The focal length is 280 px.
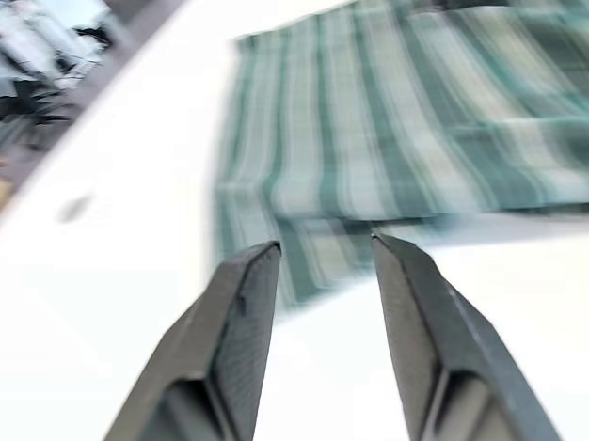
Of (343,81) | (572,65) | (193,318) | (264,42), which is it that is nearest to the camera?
(193,318)

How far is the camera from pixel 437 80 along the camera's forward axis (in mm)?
239

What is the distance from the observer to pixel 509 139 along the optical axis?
7.03 inches

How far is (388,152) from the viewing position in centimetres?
20.9

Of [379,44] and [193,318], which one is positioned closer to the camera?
[193,318]

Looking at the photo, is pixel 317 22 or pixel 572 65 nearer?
pixel 572 65

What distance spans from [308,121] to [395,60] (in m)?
0.103

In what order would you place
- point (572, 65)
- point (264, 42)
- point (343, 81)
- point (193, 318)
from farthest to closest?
point (264, 42)
point (343, 81)
point (572, 65)
point (193, 318)

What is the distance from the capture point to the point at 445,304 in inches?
2.32

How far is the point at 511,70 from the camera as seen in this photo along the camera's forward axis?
8.52 inches

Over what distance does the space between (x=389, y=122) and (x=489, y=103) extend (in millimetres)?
69

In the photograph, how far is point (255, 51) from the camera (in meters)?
0.397

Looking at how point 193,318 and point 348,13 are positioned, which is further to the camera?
point 348,13

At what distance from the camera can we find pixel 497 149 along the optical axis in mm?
178

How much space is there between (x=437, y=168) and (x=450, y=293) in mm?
144

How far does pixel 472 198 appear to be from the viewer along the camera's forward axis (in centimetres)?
16.3

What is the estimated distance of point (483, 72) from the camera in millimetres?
225

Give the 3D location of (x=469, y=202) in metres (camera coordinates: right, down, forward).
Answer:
(0.101, -0.010, 0.163)

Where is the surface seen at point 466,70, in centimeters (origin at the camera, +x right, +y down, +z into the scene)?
(13.9, -12.2, 23.4)

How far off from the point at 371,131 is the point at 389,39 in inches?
5.52

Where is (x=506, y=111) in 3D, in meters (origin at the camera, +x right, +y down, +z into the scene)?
(0.145, -0.074, 0.194)

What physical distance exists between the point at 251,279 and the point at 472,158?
0.568 ft

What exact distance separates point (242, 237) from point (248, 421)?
0.499ft
